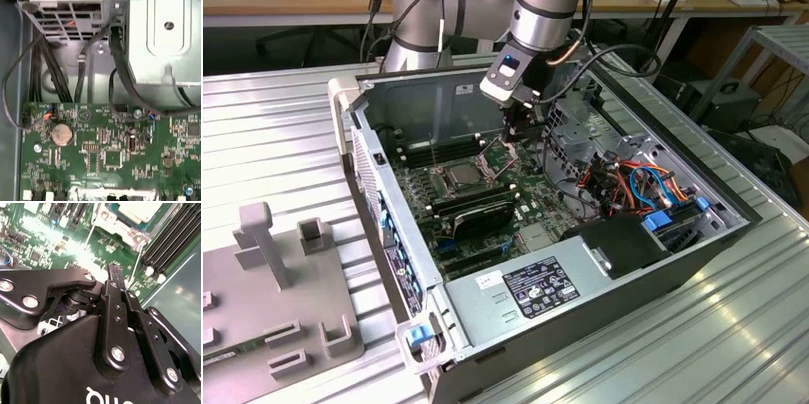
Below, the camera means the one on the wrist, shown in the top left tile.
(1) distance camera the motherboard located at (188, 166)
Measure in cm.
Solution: approximately 22.7 cm
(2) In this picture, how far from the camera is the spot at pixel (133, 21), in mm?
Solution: approximately 152 mm
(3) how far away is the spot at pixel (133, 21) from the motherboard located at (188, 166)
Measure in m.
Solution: approximately 0.148 m
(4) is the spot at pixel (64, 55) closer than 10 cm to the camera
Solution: no
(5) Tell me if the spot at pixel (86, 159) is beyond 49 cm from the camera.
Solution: no
